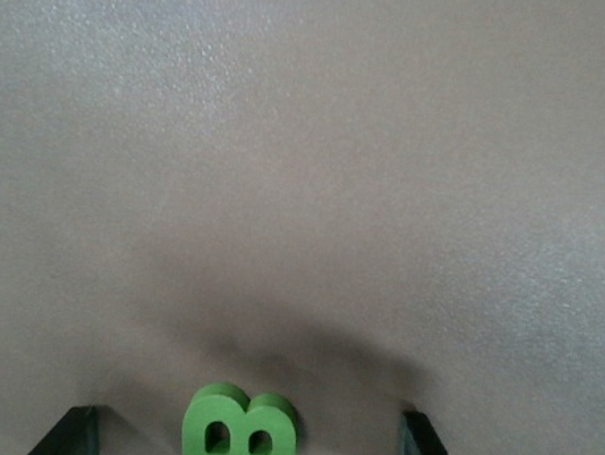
What is the distance between the camera and the spot at (293, 422)? Roughly is fine.
=> Approx. 139 mm.
Work out how far the spot at (468, 226) is from the camera's viewpoint. Roughly is fine.
=> Approx. 139 mm.
Quick one: depth of the spot at (153, 57)? Roughly is fine.
=> Approx. 134 mm.
What distance separates the spot at (275, 237) from the camera? Roughly is fine.
=> Approx. 139 mm.
distance camera the spot at (164, 16)
Roughly is fine.
=> Approx. 133 mm.
